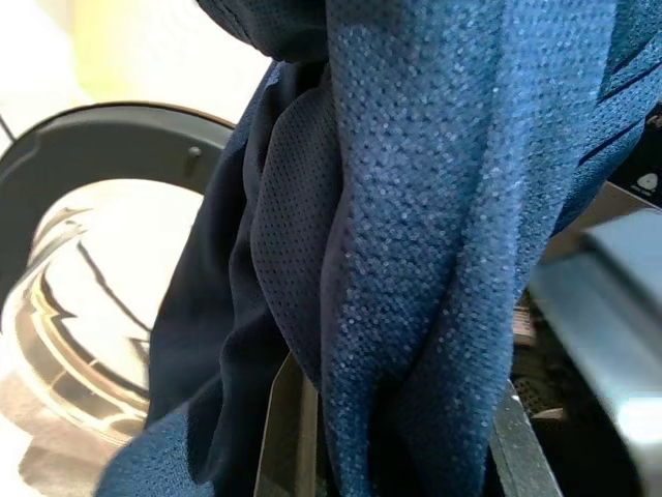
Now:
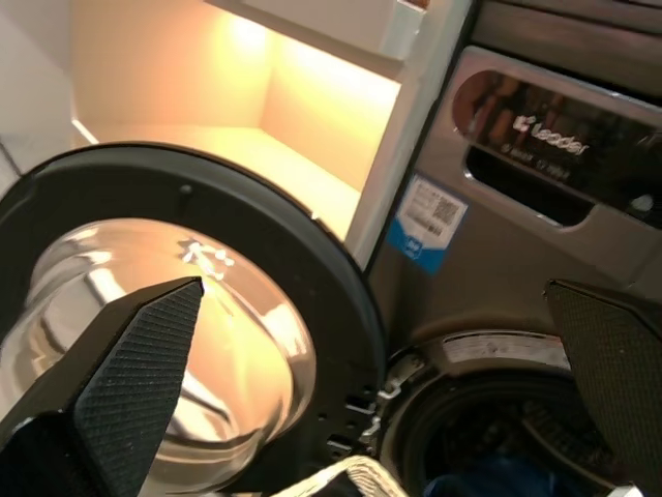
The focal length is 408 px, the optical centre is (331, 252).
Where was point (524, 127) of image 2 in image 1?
hidden
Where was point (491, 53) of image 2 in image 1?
hidden
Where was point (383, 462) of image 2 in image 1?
hidden
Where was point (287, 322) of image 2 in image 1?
hidden
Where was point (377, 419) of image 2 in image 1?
hidden
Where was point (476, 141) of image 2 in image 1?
hidden
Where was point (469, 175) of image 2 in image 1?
hidden
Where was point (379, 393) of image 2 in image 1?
hidden
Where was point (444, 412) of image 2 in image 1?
hidden
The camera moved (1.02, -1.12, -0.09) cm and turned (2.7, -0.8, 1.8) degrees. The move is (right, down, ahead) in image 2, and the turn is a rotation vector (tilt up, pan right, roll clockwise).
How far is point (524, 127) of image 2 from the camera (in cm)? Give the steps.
In image 1: hidden, so can't triangulate
Depth ≈ 29.7 cm
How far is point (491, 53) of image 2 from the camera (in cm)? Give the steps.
In image 1: hidden, so can't triangulate
Depth ≈ 30.4 cm
